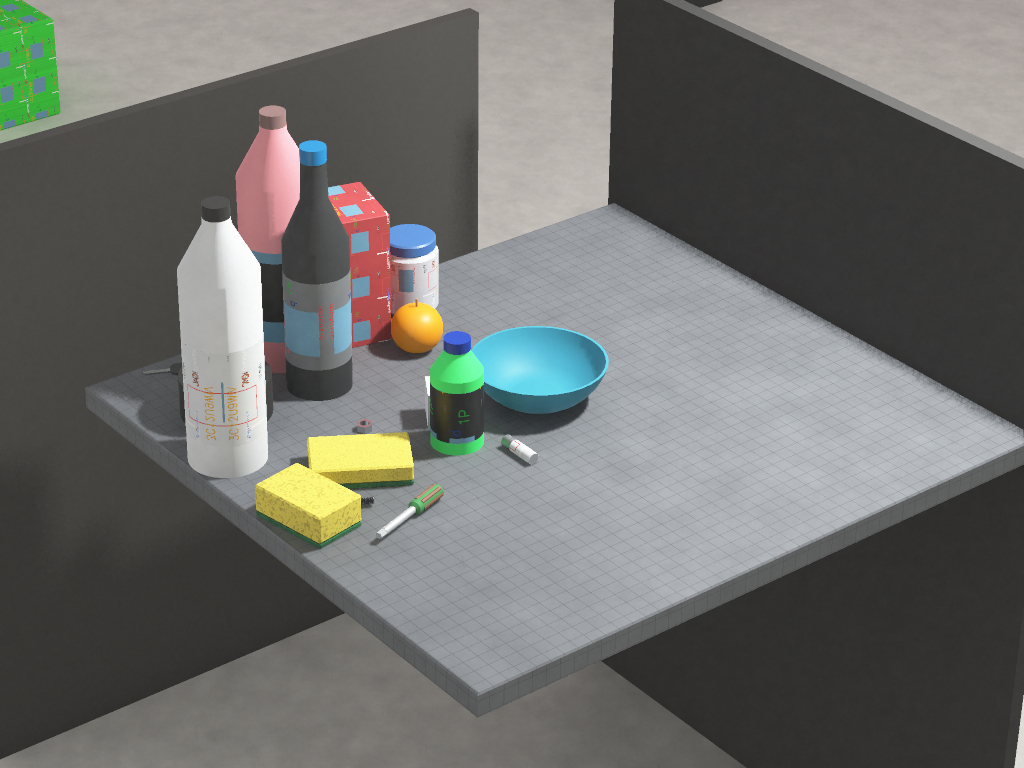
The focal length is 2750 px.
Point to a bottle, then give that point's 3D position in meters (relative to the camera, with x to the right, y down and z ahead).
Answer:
[457,398], at (-0.059, 0.016, 2.992)

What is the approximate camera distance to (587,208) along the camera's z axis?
17.026 ft

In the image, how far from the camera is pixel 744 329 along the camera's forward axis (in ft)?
10.770

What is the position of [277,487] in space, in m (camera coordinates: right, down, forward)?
(-0.247, 0.109, 2.895)

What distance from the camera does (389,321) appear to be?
323.8 centimetres

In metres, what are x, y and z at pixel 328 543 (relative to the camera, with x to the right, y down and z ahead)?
(-0.191, 0.166, 2.871)

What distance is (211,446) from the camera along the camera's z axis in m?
2.965

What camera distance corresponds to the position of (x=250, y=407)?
2.953 m

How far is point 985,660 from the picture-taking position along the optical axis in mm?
3262

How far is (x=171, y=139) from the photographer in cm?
348.2

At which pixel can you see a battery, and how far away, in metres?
(519, 449), 3.018 metres

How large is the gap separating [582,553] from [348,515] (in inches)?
9.77

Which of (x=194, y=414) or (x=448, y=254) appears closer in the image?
(x=194, y=414)

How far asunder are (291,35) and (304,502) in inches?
124.22

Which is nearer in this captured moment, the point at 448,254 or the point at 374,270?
the point at 374,270

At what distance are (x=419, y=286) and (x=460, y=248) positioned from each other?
2.003 ft

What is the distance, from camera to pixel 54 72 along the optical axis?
5482 mm

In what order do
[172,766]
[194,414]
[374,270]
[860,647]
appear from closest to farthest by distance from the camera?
1. [194,414]
2. [374,270]
3. [860,647]
4. [172,766]

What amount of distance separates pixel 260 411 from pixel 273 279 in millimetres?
211
